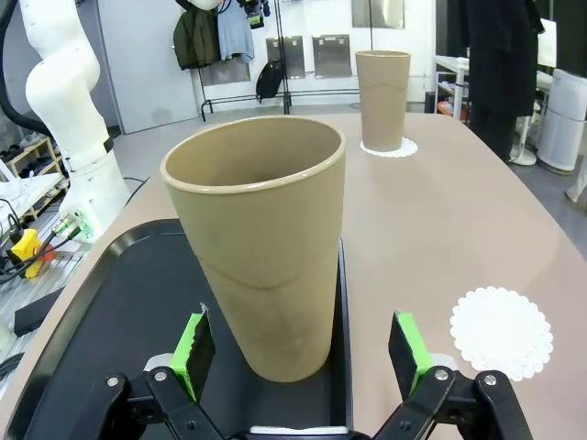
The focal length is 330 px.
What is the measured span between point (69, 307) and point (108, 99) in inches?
175.63

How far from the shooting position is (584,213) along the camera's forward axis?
1671 millimetres

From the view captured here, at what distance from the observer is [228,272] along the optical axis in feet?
0.470

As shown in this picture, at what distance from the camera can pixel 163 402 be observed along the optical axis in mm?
79

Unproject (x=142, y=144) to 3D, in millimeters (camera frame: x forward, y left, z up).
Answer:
(3385, 1726, 980)

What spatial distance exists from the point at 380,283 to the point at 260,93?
144.46 inches

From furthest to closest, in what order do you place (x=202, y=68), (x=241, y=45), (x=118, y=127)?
(x=118, y=127), (x=202, y=68), (x=241, y=45)

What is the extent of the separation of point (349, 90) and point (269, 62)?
992 millimetres

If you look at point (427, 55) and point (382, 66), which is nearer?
point (382, 66)

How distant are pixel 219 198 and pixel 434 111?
333.7cm

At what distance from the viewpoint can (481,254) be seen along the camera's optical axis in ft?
0.996

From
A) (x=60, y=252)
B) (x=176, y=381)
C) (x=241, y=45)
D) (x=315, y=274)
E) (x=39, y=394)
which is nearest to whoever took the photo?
(x=176, y=381)

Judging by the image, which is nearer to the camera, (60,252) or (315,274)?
(315,274)

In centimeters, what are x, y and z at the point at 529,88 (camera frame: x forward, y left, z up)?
(142.1, -131.2, 80.5)

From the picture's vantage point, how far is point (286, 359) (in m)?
0.195

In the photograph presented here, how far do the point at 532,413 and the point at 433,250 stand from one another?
0.613 feet

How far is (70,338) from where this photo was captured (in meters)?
0.251

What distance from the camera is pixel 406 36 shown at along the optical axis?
3.211 metres

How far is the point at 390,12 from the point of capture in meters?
3.052

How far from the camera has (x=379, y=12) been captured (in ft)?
10.053

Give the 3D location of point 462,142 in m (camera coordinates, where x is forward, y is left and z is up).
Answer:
(0.538, -0.302, 0.162)

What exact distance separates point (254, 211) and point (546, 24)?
9.964 feet

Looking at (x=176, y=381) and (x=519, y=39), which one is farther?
(x=519, y=39)
